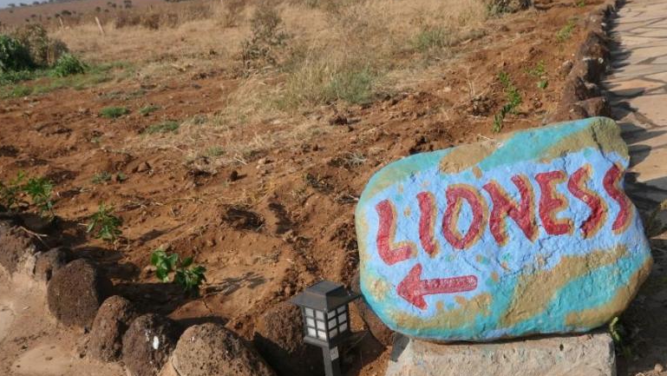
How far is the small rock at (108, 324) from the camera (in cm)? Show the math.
Edges: (123, 297), (97, 360)
Real size ≈ 32.2 cm
Size in pixels = √((123 − 97)² + (360 − 297)²) = 68 px
Focal length ≈ 700 px
Depth = focal length × real size / size in pixels = 700 × 32.2 / 68 = 331.5 cm
